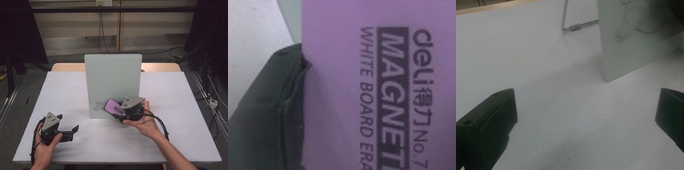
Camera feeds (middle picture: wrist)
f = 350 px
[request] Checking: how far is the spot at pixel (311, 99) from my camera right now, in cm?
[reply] The depth is 9.4 cm.
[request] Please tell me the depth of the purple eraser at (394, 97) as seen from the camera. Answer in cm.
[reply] I'd estimate 9.0 cm.
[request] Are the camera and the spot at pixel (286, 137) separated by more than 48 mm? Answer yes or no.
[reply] yes
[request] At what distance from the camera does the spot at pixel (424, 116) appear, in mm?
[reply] Depth: 88 mm.
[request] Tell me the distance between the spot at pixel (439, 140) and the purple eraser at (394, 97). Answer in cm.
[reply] Estimated: 1.5 cm.
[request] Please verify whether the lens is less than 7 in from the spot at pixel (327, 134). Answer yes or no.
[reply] yes
